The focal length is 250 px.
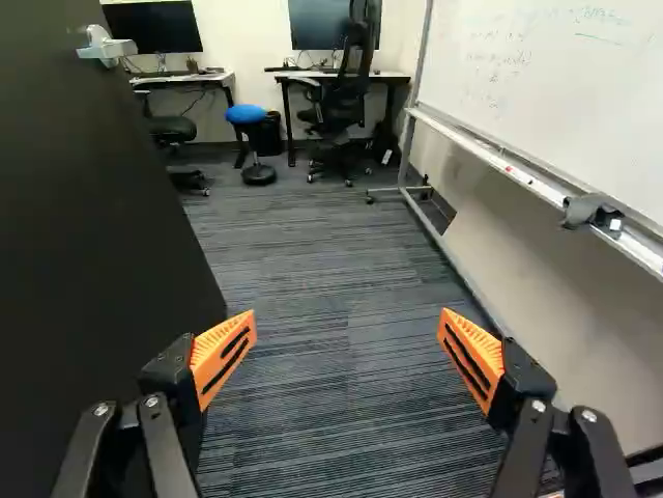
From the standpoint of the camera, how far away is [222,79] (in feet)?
6.686

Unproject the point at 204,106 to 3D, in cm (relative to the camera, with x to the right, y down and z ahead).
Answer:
(-144.7, -165.4, 262.0)

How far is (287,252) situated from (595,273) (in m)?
1.381

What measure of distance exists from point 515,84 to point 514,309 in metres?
0.860

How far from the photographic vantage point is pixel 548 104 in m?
0.728

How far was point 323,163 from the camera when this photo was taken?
2.613m

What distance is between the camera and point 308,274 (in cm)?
140.6

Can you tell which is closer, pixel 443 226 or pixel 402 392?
pixel 402 392

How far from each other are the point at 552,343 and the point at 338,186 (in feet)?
6.145

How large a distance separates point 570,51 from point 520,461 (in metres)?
1.027

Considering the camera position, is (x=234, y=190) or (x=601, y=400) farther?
(x=234, y=190)

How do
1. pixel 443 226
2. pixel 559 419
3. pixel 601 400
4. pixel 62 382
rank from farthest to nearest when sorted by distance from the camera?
pixel 443 226 → pixel 601 400 → pixel 62 382 → pixel 559 419

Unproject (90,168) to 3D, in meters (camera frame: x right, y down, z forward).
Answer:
(-0.448, -0.167, 0.436)

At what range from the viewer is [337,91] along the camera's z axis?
183.4 cm

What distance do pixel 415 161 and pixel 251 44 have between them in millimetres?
1905

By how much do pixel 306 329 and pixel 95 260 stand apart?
82.1 cm

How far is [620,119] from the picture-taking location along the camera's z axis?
55.5 centimetres

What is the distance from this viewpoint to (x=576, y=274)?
0.811 m

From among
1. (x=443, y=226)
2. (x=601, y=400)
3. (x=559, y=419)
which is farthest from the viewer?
(x=443, y=226)

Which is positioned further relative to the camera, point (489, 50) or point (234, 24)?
point (234, 24)

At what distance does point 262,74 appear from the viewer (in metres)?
2.475

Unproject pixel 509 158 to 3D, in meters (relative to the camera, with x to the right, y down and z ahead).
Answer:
(0.613, -0.375, 0.890)

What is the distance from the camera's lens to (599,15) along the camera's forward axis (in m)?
0.559
